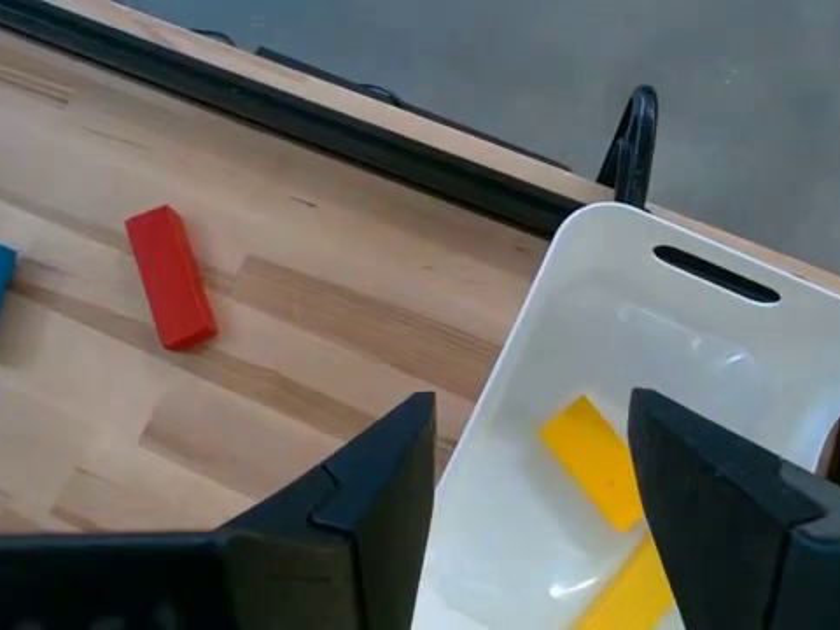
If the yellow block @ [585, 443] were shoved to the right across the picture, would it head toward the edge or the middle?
The edge.
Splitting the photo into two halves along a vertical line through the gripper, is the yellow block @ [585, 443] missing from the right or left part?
Left.
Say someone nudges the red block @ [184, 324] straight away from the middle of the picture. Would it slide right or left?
Left.
